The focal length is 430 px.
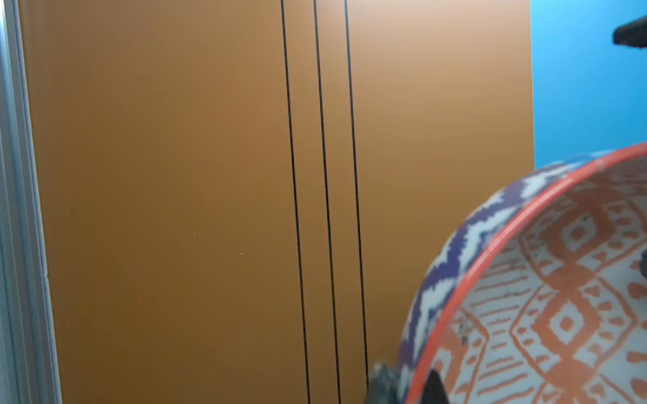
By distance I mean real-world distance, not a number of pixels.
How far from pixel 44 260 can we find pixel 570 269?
65.0 cm

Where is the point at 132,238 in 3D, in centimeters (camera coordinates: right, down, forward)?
(-22.2, 3.7, 59.1)

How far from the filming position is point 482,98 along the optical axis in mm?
450

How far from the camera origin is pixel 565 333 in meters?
0.124

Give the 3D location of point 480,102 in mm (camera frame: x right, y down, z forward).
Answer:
(174, -103, 451)

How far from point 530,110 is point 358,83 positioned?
195 mm

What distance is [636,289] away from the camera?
11.8 centimetres

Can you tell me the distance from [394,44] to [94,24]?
35.4 centimetres

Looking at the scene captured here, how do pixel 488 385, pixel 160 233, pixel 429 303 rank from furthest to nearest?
1. pixel 160 233
2. pixel 488 385
3. pixel 429 303

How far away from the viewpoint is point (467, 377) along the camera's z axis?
0.398ft

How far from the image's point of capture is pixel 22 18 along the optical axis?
0.575 metres

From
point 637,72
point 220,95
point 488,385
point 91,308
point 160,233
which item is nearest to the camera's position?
point 488,385

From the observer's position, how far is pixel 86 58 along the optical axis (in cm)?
56.3

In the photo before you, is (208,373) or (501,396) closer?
(501,396)

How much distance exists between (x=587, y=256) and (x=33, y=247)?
64.9cm

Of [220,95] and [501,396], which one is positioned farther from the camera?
[220,95]

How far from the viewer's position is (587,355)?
0.408 feet

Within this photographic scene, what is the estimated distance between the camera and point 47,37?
0.571 metres

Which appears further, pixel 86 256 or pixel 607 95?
pixel 86 256

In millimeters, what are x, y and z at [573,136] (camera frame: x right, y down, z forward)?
(273, -66, 430)

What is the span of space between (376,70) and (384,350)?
1.007ft

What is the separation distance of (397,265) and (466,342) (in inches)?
15.53

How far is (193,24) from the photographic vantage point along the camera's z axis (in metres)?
0.522
